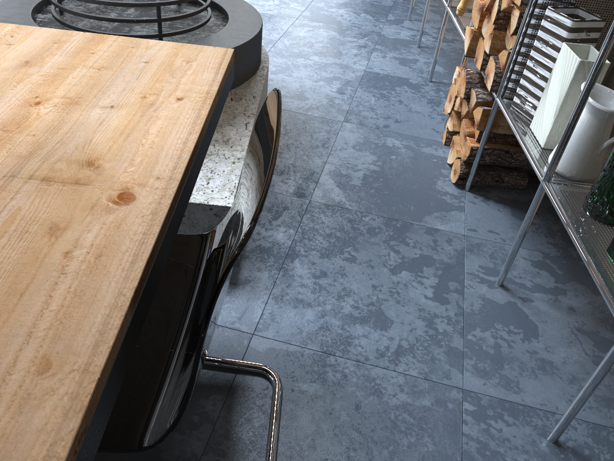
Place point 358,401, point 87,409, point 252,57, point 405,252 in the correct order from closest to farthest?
1. point 87,409
2. point 358,401
3. point 405,252
4. point 252,57

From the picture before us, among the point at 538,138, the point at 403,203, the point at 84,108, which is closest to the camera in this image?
the point at 84,108

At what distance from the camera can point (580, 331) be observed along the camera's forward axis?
5.46 ft

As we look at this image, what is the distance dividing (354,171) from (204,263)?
4.16 feet

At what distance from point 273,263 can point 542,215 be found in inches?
44.9

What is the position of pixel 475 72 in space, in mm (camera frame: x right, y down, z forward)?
(704, -652, 2219)

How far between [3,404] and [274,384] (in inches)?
36.3

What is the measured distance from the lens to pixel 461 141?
228 cm

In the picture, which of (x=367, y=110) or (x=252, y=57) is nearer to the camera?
(x=252, y=57)

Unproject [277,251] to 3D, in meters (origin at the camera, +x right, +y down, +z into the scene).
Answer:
(-0.10, 0.08, 1.82)

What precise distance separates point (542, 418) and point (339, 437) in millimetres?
552

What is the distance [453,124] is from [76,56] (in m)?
1.72

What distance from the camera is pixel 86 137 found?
2.97 feet

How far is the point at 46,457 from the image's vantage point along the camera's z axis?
18.8 inches

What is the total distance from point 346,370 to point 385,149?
125 centimetres

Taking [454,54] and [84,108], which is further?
[454,54]

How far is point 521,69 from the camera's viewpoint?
6.31ft

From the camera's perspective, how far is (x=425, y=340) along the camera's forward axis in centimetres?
157

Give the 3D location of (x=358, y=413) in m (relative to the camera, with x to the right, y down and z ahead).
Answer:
(0.13, 0.47, 1.36)

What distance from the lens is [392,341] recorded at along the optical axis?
156 centimetres

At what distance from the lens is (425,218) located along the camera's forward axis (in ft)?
6.72

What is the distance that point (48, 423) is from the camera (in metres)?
0.50

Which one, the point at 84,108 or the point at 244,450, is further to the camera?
the point at 244,450
